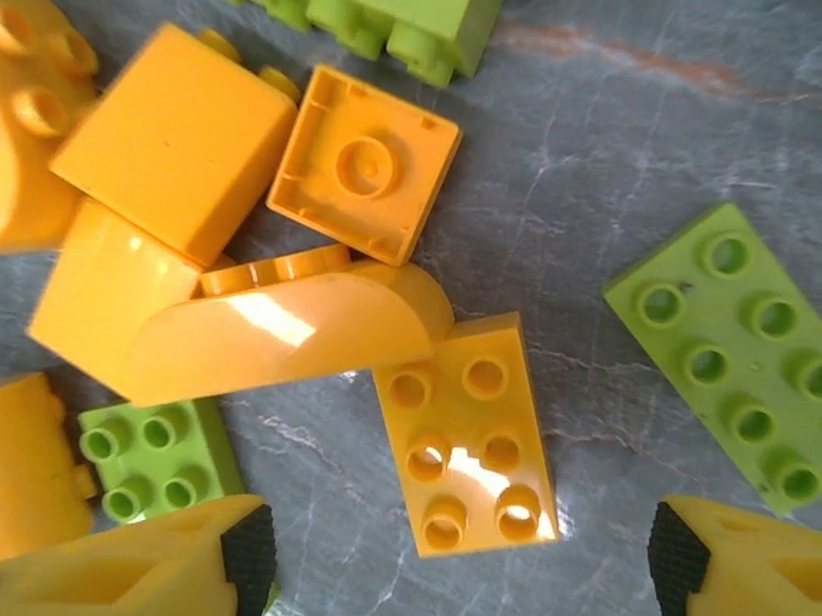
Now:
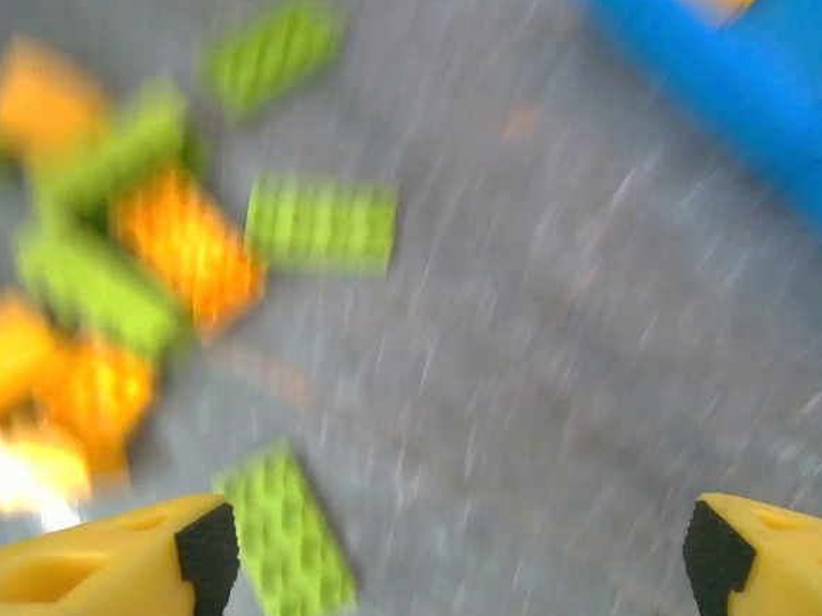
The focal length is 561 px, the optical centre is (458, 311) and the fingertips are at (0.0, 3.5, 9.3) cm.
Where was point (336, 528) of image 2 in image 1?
out of view
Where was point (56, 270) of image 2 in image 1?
out of view
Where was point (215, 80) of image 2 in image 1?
out of view
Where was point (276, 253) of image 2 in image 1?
out of view
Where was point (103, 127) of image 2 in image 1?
out of view
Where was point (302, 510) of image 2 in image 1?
[784, 303]
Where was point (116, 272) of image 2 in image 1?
out of view
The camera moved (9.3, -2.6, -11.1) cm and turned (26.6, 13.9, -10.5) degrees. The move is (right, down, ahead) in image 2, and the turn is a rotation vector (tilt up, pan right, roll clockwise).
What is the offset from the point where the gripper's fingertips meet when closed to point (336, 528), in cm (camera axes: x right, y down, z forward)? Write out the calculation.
Same point in image 1: out of view, so can't triangulate
Estimated depth ≈ 22.6 cm
Right of the camera = (x − centre x) × depth ÷ focal length = (336 − 458) × 22.6 ÷ 561 = -4.9 cm
Down from the camera = (y − centre y) × depth ÷ focal length = (528 − 311) × 22.6 ÷ 561 = 8.7 cm
Offset = (right, down, depth) − fingertips = (-4.9, 8.7, 22.6) − (0.0, 3.5, 9.3) = (-4.9, 5.2, 13.3) cm
Between the fingers? no
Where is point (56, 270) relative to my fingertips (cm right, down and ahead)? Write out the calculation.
Same point in image 1: out of view, so can't triangulate
Estimated depth ≈ 20.9 cm
Right of the camera ≈ -15.2 cm
Down from the camera ≈ -1.5 cm
Offset = (right, down, depth) − fingertips = (-15.2, -1.5, 20.9) − (0.0, 3.5, 9.3) = (-15.2, -5.0, 11.6) cm
Between the fingers? no
